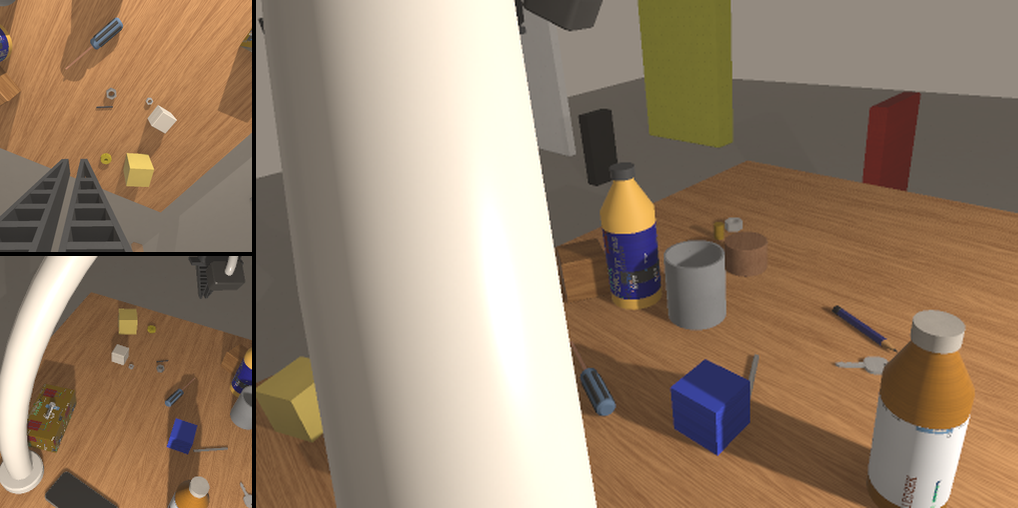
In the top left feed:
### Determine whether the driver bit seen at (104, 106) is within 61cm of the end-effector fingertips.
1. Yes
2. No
1.

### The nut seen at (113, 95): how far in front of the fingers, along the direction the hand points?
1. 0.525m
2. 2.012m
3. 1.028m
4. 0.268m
4.

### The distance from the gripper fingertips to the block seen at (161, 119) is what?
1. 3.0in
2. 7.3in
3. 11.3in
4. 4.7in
3.

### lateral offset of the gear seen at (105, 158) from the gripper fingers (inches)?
0.6in to the right

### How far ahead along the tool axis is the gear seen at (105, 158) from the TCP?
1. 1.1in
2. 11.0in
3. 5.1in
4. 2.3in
2.

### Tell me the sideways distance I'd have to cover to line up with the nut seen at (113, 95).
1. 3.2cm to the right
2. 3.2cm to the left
1.

